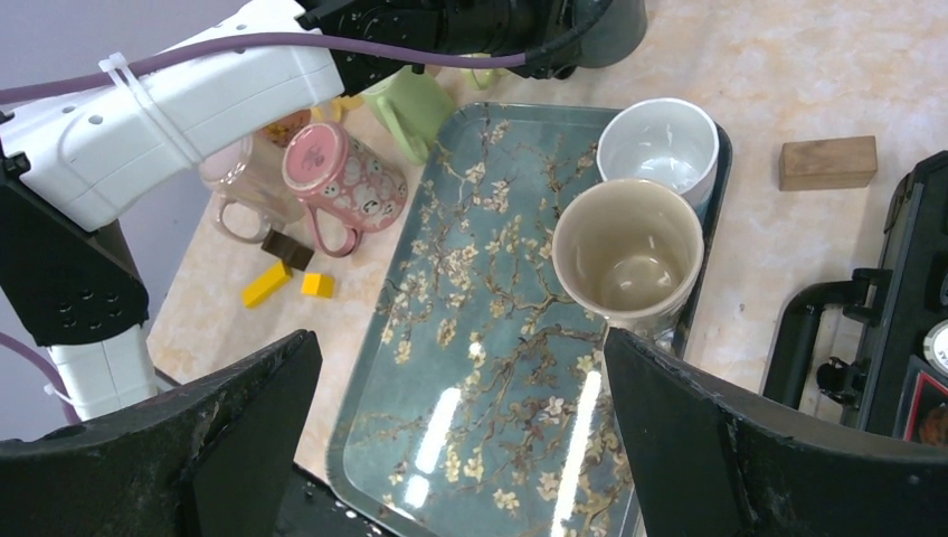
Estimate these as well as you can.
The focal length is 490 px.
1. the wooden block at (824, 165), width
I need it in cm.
3.8
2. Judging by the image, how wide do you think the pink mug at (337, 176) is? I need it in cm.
9.3
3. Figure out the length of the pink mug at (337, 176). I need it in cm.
13.3
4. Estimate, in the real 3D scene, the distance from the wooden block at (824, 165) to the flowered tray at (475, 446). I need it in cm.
37.5
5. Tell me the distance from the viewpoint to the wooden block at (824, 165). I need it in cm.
37.2
